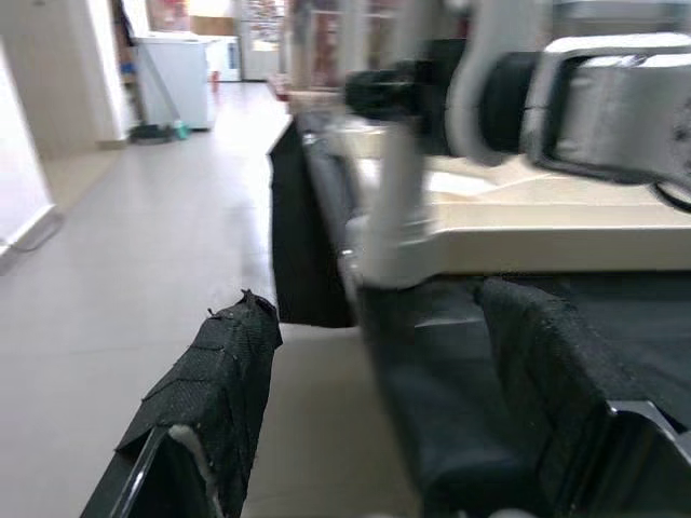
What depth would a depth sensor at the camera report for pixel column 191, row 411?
Its depth is about 6.2 centimeters.
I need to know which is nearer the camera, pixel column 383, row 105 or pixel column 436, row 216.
It looks like pixel column 383, row 105 is nearer.
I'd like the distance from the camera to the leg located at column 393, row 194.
28.8 centimeters from the camera.
